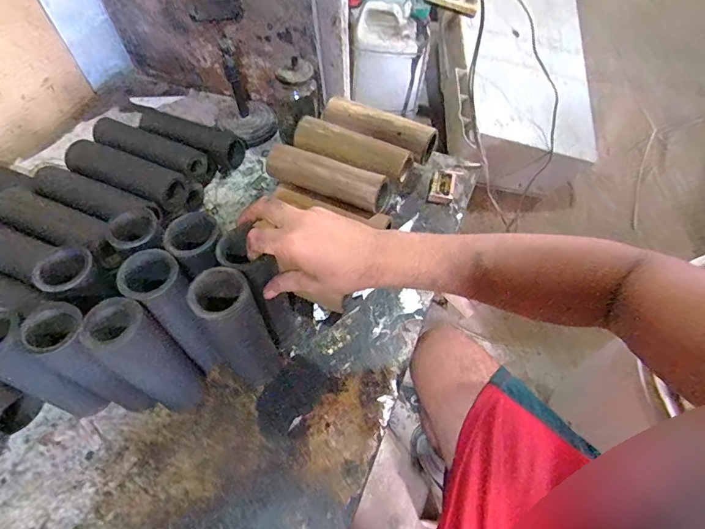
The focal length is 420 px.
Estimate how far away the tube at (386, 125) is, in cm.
64.0
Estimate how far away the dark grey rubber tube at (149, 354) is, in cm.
42.5
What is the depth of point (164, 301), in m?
0.427
